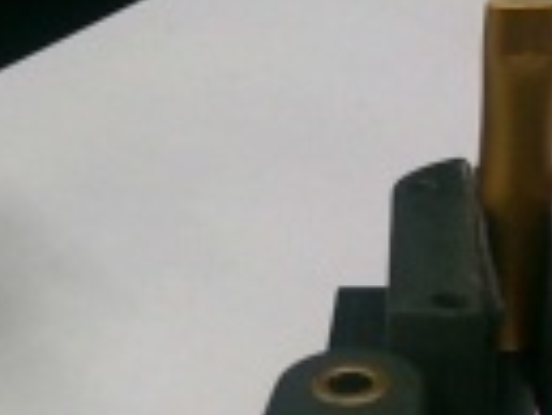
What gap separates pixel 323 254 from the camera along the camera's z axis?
1.234 ft

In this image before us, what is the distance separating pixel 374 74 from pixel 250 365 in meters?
0.201

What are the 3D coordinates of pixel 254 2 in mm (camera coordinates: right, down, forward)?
(-11, -127, 588)

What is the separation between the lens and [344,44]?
1.695ft

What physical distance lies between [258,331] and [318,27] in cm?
24.3

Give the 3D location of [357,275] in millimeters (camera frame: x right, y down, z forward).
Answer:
(33, 27, 361)

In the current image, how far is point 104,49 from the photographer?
0.588 meters

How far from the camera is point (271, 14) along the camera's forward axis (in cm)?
56.8

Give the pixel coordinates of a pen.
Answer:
(515, 139)

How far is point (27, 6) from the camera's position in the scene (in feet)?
4.246

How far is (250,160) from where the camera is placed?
446mm

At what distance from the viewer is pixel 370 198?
0.398 metres

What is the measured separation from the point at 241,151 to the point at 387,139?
71 millimetres

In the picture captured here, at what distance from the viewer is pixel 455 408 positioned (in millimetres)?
79

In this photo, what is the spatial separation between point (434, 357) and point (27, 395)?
0.998 feet

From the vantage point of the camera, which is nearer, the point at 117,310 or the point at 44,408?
the point at 44,408
